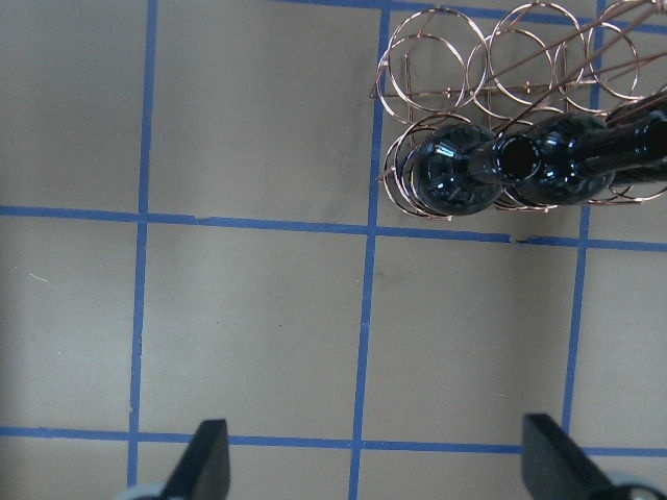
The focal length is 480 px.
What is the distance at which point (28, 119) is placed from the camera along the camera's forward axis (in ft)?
1.651

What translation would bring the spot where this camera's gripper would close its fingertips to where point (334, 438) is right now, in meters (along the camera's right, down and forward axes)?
(-0.014, 0.153, 0.384)

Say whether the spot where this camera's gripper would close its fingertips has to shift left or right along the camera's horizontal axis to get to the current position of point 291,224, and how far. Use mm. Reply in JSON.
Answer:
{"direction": "left", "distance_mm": 60}

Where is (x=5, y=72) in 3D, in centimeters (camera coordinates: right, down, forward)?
(-34.2, -18.5, 49.9)

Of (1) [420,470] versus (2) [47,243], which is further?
(1) [420,470]

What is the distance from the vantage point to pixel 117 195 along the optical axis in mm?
514

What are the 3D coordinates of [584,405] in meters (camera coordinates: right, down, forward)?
(0.286, 0.179, 0.557)

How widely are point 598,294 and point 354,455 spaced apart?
1.087 ft

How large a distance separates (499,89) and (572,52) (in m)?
0.099

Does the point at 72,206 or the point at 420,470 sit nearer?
the point at 72,206

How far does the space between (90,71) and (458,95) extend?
38.9 centimetres

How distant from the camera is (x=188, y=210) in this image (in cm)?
51.9

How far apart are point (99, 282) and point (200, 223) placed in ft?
0.411

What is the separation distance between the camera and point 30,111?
503mm

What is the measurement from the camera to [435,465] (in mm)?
552

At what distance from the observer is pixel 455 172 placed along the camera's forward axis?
1.135 ft

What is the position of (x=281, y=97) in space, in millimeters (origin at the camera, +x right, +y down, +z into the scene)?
(-57, -163, 516)

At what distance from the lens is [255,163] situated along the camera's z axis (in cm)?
51.9

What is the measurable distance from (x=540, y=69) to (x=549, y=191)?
0.283m

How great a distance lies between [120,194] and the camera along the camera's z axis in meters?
0.514

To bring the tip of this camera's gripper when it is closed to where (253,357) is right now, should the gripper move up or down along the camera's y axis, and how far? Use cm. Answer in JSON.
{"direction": "down", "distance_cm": 6.1}

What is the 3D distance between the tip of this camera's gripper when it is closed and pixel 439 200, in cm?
23.4

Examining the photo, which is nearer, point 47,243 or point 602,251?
point 47,243

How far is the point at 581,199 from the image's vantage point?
1.027 ft

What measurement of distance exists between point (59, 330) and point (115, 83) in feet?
0.883
